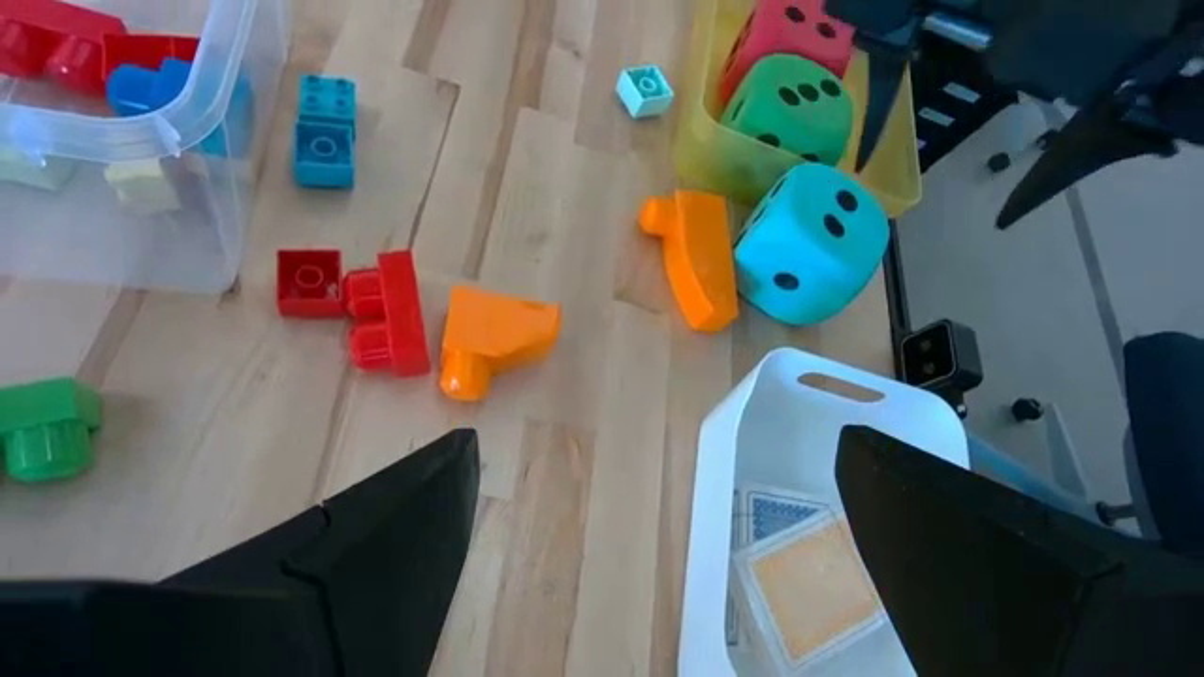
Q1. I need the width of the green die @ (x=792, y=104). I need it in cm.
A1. About 8.4 centimetres.

